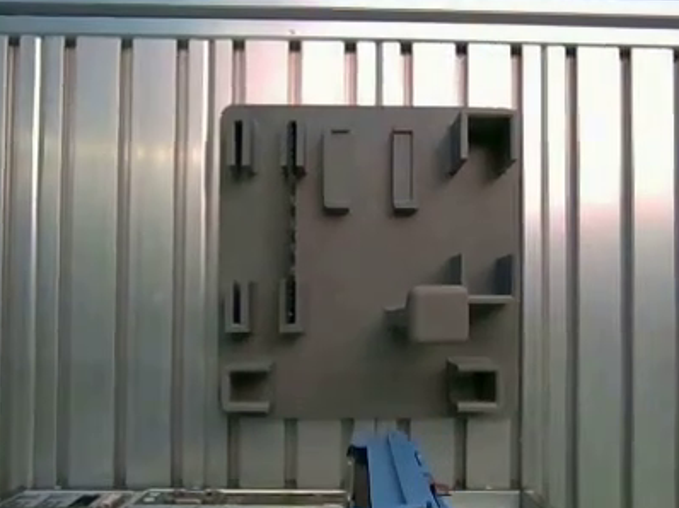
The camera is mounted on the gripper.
Operator: What's the range from the camera to the spot at pixel [328, 0]? Tell me briefly.
Robot: Around 49.6 centimetres.
Operator: distance between the spot at pixel [263, 413] and the spot at pixel [328, 0]? Answer in a sentence.
Robot: That's roughly 29.4 centimetres.
Operator: how far between the spot at pixel [669, 229] and the spot at pixel [343, 311]
Tell me briefly.
Robot: Close to 24.1 centimetres.
